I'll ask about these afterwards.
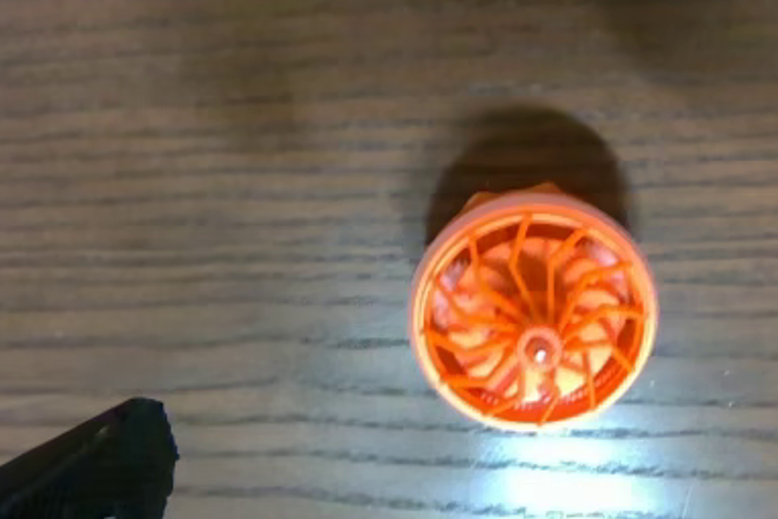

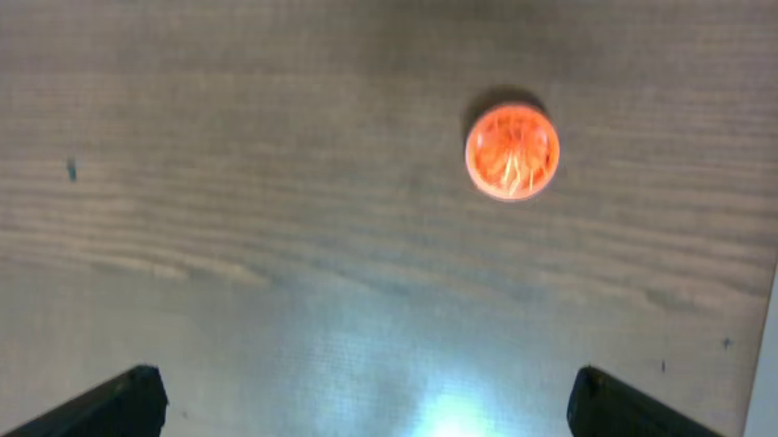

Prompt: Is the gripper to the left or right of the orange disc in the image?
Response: left

